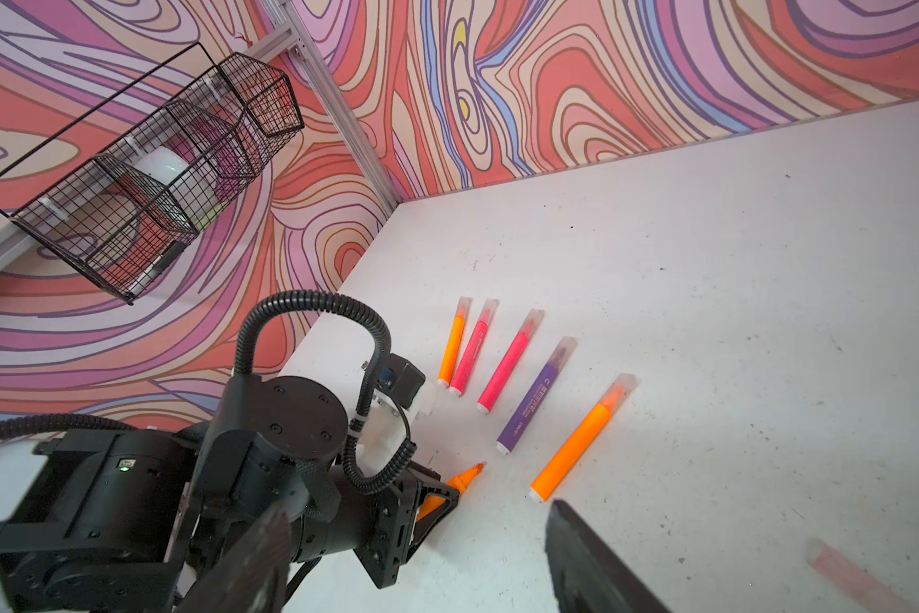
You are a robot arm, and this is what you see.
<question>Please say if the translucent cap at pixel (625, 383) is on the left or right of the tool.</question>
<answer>Right, judging by the image.</answer>
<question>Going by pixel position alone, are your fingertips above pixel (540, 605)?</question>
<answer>Yes.</answer>
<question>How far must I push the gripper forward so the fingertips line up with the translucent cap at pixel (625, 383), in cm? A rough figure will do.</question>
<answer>Something like 22 cm.</answer>
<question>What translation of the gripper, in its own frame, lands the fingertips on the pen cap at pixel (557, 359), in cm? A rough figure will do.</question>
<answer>In the end effector's own frame, reaching the pen cap at pixel (557, 359) takes a move of 15 cm right, 12 cm down and 26 cm forward.</answer>
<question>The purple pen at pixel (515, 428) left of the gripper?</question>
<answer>No.</answer>
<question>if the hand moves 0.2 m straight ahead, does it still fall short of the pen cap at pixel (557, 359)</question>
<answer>Yes.</answer>
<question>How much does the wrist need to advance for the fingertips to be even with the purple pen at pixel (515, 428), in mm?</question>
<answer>Roughly 212 mm.</answer>
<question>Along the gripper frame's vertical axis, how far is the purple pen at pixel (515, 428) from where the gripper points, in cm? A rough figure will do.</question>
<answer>For the arm to point straight at the purple pen at pixel (515, 428), its up/down shift in the gripper frame is 16 cm down.</answer>
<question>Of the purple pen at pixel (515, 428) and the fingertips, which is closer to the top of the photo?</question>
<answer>The purple pen at pixel (515, 428) is closer to the top edge than the fingertips.</answer>
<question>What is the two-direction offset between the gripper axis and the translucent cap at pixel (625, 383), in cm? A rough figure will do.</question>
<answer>It's 20 cm right and 12 cm down in the gripper's frame.</answer>
